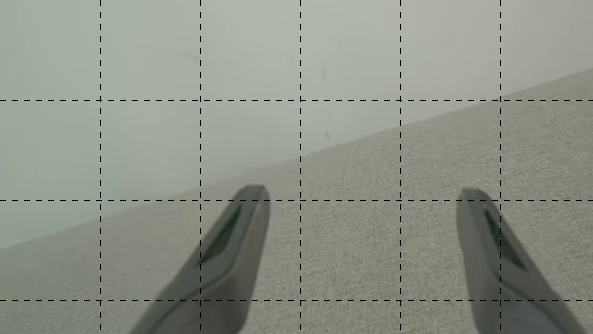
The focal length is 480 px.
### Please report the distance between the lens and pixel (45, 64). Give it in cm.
~70.8 cm

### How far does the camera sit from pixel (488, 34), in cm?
~60.6 cm

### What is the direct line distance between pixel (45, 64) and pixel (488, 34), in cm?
~60.9 cm

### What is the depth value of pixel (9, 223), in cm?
~88.8 cm

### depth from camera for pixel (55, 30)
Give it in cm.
~67.7 cm

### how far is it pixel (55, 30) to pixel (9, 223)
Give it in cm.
~38.2 cm

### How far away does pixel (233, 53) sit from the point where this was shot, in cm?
~66.6 cm

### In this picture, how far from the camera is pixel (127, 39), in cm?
~67.3 cm

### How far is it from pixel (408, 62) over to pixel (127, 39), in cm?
~38.0 cm

